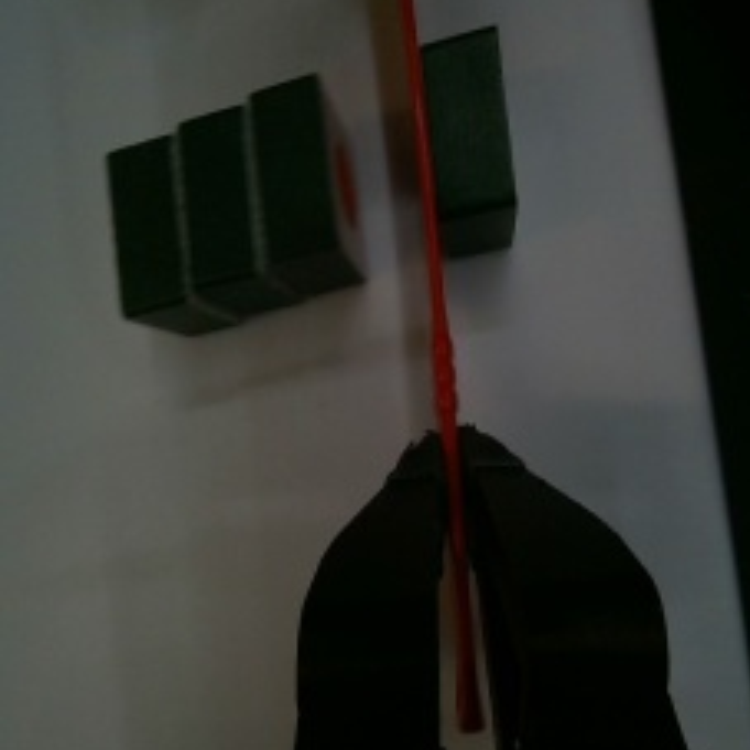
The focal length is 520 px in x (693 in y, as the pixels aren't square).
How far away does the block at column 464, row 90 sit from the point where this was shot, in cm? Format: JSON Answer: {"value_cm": 12.7}
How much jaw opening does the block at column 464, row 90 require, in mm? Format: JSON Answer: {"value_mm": 18}
